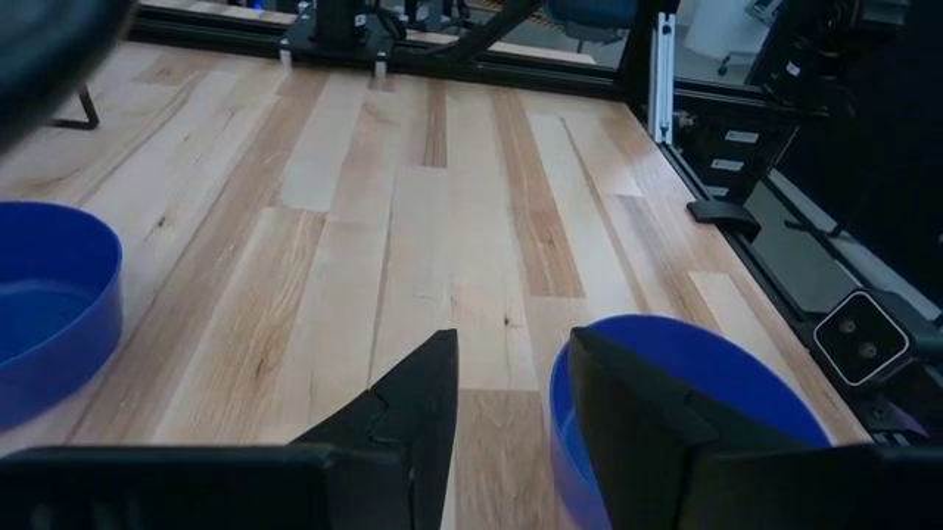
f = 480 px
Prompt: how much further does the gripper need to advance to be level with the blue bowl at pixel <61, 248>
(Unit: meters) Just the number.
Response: 0.143

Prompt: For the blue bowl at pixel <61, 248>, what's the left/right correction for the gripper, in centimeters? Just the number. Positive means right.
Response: -23.1

